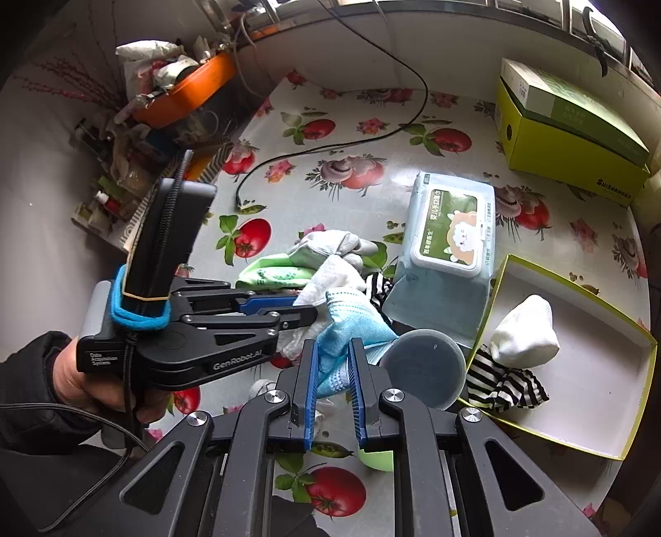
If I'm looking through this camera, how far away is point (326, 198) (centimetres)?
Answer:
35
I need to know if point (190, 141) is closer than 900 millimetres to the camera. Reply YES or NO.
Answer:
YES.
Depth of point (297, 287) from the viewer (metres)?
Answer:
0.27
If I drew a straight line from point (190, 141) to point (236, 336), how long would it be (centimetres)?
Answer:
64
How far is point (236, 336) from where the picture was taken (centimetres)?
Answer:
14
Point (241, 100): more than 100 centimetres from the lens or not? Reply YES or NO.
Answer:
NO.
